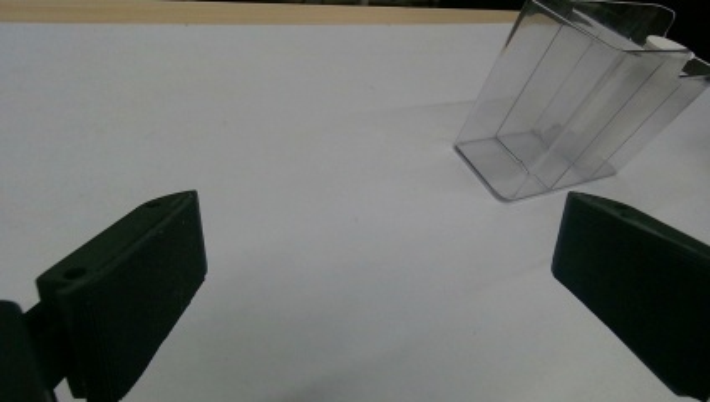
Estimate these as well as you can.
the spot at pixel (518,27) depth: 7.6 inches.
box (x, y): (568,108)
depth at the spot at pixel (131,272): 2.4 inches.
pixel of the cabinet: Not in frame.
